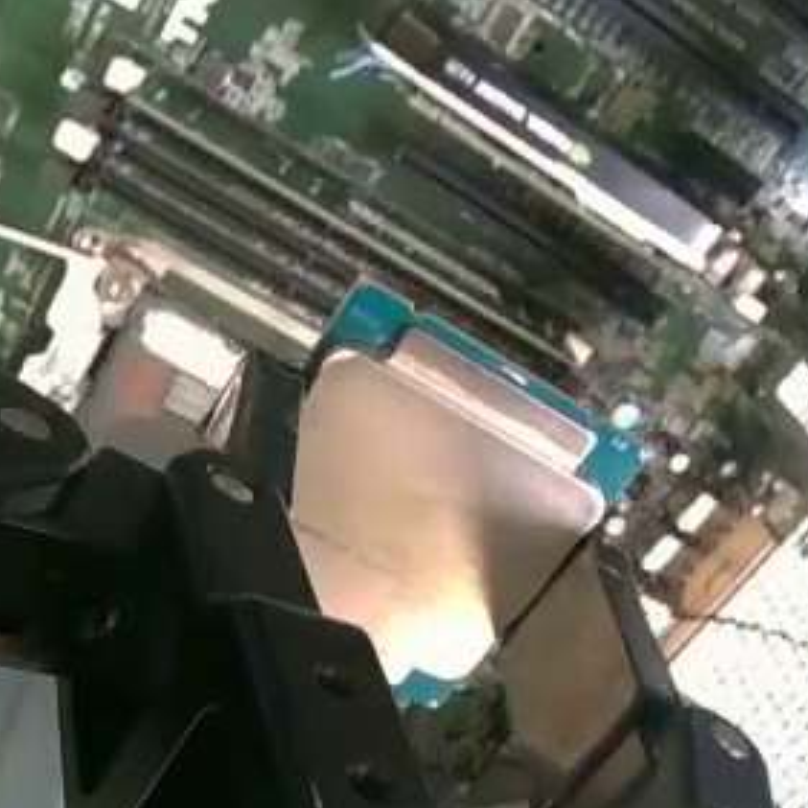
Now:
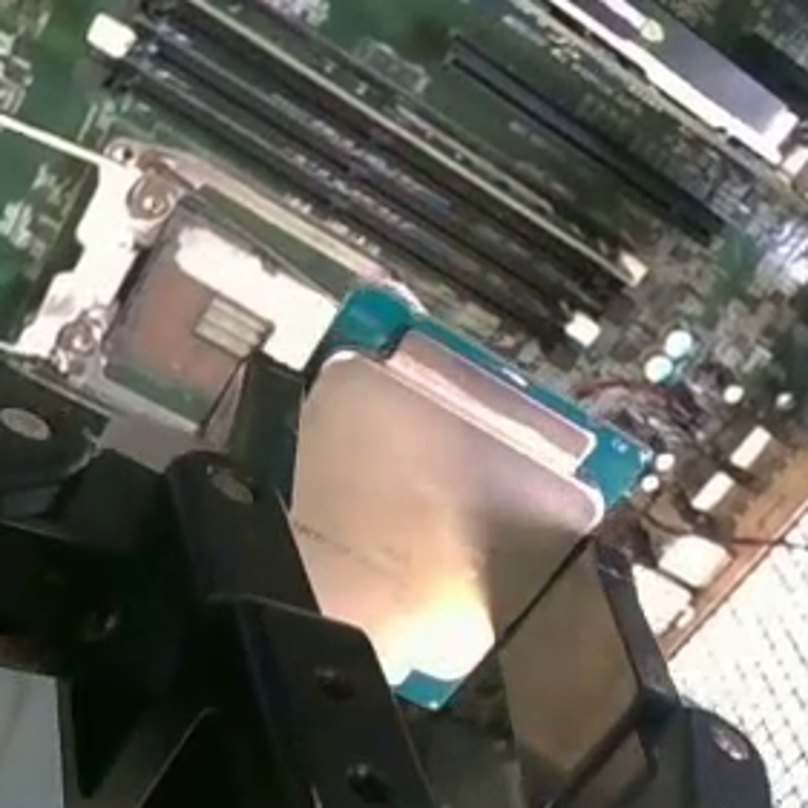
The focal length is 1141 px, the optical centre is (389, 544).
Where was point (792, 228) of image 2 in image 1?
[730, 312]
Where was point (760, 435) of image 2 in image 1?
[706, 501]
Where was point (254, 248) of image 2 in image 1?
[217, 329]
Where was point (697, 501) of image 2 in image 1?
[647, 562]
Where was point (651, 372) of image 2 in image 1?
hidden
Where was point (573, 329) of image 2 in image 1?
hidden
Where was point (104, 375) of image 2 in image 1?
hidden
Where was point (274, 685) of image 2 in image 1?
on the gripper
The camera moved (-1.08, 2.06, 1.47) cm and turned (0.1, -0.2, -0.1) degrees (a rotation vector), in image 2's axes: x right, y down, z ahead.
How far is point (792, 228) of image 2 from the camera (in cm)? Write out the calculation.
In image 1: (730, 312)
Lens distortion: small
With the camera's turn undone = (730, 312) rotated by (-0.1, 0.2, 0.1) degrees = (735, 314)
Parallax in y = 314 - 228 = 86 px
Pixels from centre = 314 - 544 = -230 px
Depth = (focal length * move down - pixels from centre * move ahead) / parallax = (1141 * 2.06 - (-230) * 1.47) / 86 = (2350.46 - (-338.1)) / 86 = 2688.56 / 86 = 31.3 cm
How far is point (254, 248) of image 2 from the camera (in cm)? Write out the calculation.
In image 1: (217, 329)
Lens distortion: small
With the camera's turn undone = (217, 329) rotated by (-0.1, 0.2, 0.1) degrees = (222, 331)
Parallax in y = 331 - 248 = 83 px
Pixels from centre = 331 - 544 = -213 px
Depth = (focal length * move down - pixels from centre * move ahead) / parallax = (1141 * 2.06 - (-213) * 1.47) / 83 = (2350.46 - (-313.11)) / 83 = 2663.57 / 83 = 32.1 cm
